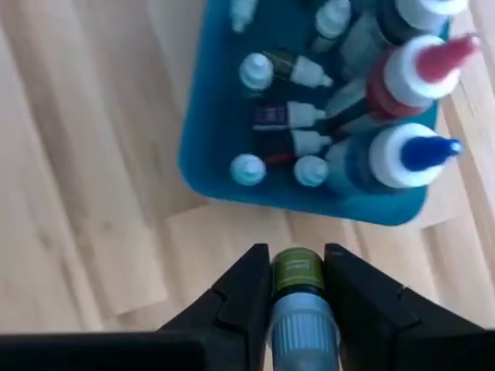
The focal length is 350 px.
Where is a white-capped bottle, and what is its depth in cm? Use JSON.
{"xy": [295, 114], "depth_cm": 22.3}
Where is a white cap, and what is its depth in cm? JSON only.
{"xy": [256, 71], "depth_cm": 19.5}
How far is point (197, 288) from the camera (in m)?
0.231
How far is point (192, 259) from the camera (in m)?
0.230
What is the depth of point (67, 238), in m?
0.219
